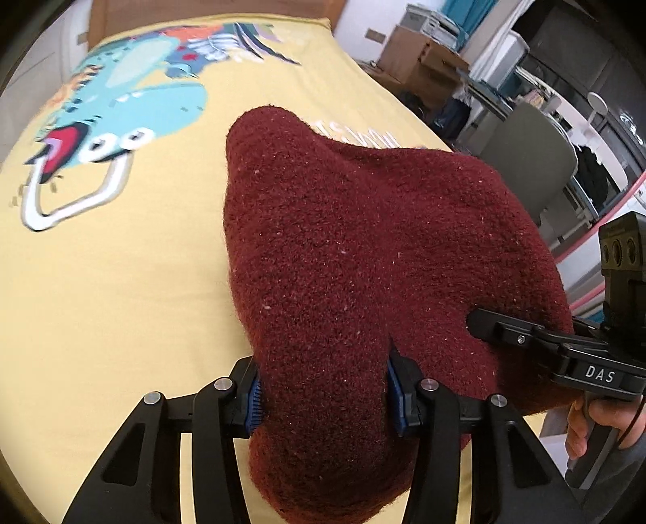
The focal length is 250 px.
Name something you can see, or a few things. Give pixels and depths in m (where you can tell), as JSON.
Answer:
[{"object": "dark red fleece garment", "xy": [363, 282], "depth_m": 0.106}, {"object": "yellow bedsheet", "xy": [120, 302], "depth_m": 0.181}, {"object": "turquoise cartoon creature", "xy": [133, 105]}]

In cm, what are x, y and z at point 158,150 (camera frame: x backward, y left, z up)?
(-27.2, 24.3, 17.6)

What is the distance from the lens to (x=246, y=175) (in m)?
0.12

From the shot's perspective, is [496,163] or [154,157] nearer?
[154,157]

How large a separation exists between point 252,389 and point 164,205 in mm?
253

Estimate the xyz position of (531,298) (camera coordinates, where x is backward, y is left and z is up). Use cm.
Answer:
(-13.2, -14.6, -1.9)

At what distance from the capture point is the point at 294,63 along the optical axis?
0.59 m

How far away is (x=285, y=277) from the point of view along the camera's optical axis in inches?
3.91

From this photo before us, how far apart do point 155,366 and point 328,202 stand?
0.20 meters

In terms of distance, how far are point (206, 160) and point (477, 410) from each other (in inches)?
14.45

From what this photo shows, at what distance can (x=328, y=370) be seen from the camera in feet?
0.29

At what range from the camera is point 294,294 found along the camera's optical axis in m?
0.10

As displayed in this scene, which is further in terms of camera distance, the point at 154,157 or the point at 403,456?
the point at 154,157

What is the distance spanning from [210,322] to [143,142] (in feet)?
1.02

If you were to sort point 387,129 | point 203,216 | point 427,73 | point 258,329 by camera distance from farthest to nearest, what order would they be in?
point 427,73 > point 387,129 > point 203,216 > point 258,329

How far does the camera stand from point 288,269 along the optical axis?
10.1 cm

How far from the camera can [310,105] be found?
44.8 cm

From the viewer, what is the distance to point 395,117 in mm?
572
